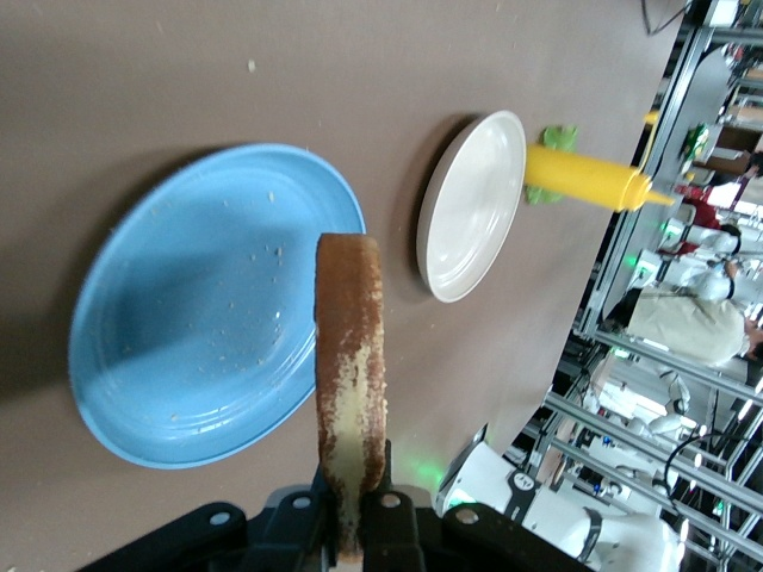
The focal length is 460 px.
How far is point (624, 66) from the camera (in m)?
0.83
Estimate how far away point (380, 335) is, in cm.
12.3
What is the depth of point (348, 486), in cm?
12.4
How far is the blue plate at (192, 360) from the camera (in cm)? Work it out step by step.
Actual size ~ 19.1 cm
Edges: (156, 467), (260, 145)
Size in the image = sqrt((260 - 156)**2 + (467 - 145)**2) = 338 px
Depth = focal length * actual size / size in the image = 460 * 19.1 / 338 = 26.0 cm
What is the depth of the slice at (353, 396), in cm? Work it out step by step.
Actual size ~ 1.7 cm
Edges: (316, 397), (383, 396)
Size in the image = sqrt((383 - 316)**2 + (397 - 396)**2) = 67 px
Depth = focal length * actual size / size in the image = 460 * 1.7 / 67 = 11.7 cm
